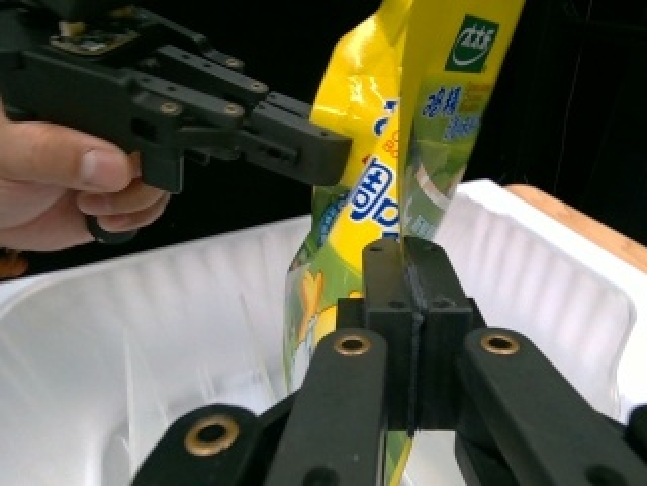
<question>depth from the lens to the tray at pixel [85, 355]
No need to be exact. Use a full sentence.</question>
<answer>The tray at pixel [85, 355] has a depth from the camera of 219 mm.</answer>
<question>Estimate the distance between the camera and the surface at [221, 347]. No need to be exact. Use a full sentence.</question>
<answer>The distance between the lens and the surface at [221, 347] is 250 mm.</answer>
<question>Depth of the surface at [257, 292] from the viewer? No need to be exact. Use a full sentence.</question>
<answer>In this image, the depth of the surface at [257, 292] is roughly 242 mm.</answer>
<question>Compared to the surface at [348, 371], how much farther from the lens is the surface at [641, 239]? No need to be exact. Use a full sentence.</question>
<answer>The range offset of the surface at [641, 239] beyond the surface at [348, 371] is 1236 mm.</answer>
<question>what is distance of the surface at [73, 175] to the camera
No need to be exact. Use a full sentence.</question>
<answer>The estimated depth of the surface at [73, 175] from the camera is 172 mm.</answer>
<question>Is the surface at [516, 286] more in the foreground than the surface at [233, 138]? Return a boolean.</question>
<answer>False</answer>
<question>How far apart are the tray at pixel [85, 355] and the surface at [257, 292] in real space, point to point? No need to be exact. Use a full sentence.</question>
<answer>The distance separating the tray at pixel [85, 355] and the surface at [257, 292] is roughly 85 mm.</answer>
